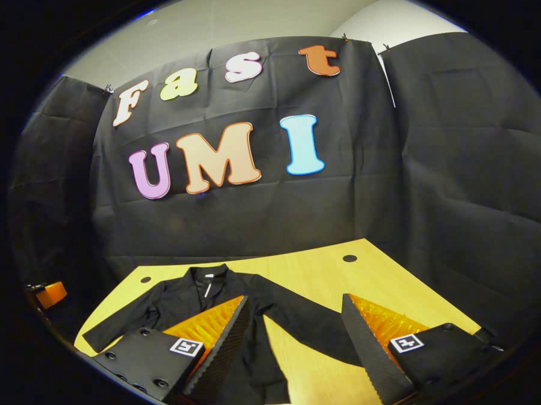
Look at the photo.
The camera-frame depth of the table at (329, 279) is 0.531 metres.
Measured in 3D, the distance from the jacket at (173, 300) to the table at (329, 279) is 0.496 metres.
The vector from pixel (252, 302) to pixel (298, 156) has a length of 0.662 metres.
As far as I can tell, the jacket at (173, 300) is 0.487 metres from the camera.
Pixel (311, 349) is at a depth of 0.278 metres.
